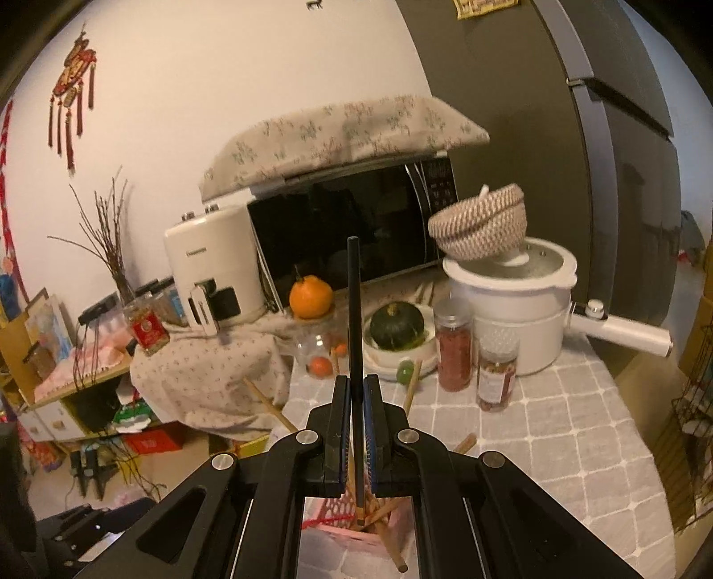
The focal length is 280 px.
The depth at the spot at (574,204) is 40 centimetres.
The real-world distance between the spot at (532,492) and the spot at (192,171) is approximately 97 centimetres.
The camera's distance to the spot at (192,171) is greater than its distance to the spot at (366,256) by 10 centimetres.
